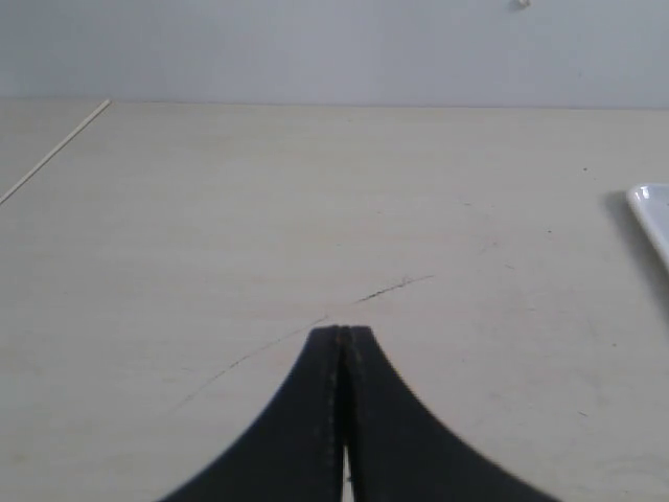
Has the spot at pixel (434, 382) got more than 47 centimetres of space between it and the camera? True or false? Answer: False
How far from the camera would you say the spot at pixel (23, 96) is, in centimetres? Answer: That's 71 centimetres.
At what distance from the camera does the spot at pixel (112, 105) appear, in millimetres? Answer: I'd say 699 millimetres.
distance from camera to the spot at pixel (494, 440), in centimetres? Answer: It's roughly 28 centimetres from the lens.
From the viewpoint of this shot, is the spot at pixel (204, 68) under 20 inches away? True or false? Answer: False
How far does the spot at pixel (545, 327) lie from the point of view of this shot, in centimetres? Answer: It's roughly 35 centimetres from the lens.
